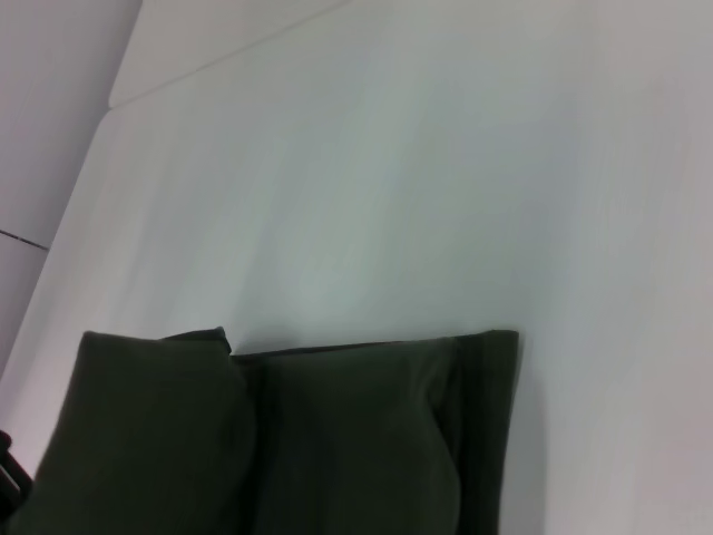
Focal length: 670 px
Not the pixel distance, the real one: how far is the spot at pixel (549,309) from the spot at pixel (452,87)? Measure in centimetres. Answer in JSON.
=> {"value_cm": 17.7}
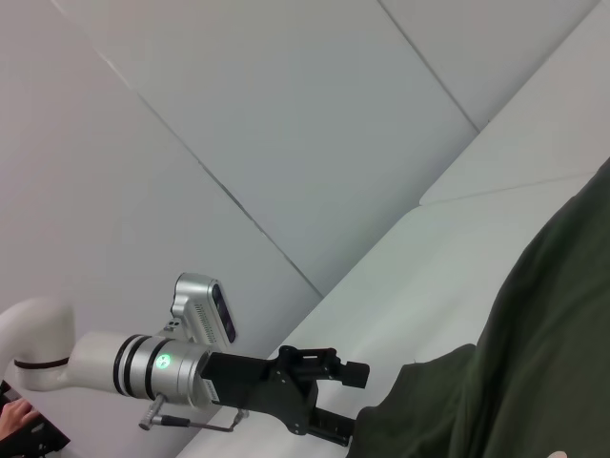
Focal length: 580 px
Not the pixel distance, the real one: how far is the shirt at (535,363) from the spot at pixel (332,59)? Measure in centimetres. Answer in JSON.
=> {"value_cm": 69.0}
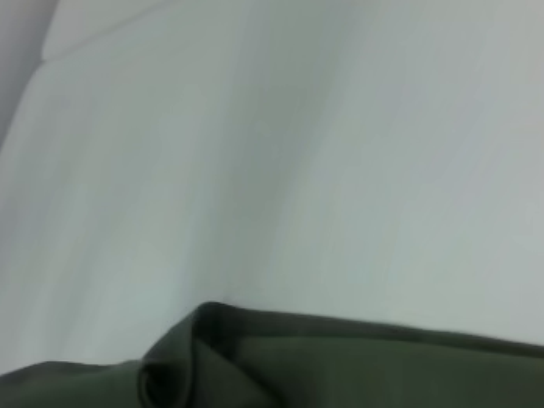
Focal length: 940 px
Not the pixel distance, the real one: how far is the desk at (412,120) from the spot at pixel (111,287)? Measure in centimetres. Answer in JSON.
=> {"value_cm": 26.9}
